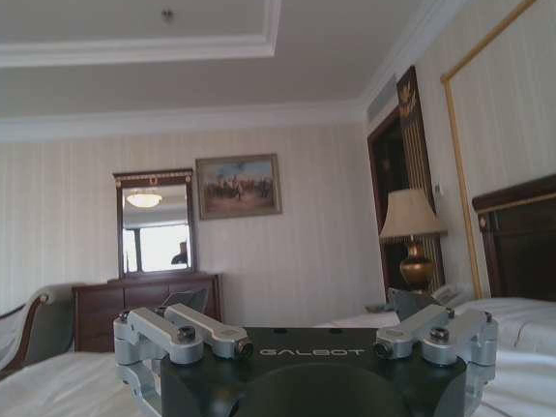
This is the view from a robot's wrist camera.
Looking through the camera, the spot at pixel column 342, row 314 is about three hundred fifty-six centimetres away.
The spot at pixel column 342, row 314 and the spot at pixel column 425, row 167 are one hundred sixty-five centimetres apart.
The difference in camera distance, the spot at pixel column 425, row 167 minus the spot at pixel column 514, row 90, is eighty-six centimetres.
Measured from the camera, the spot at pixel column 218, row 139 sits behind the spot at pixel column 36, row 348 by ninety-seven centimetres.
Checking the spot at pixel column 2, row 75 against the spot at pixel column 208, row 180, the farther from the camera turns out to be the spot at pixel column 208, row 180.
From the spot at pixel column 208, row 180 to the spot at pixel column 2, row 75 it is one hundred seventy-six centimetres.
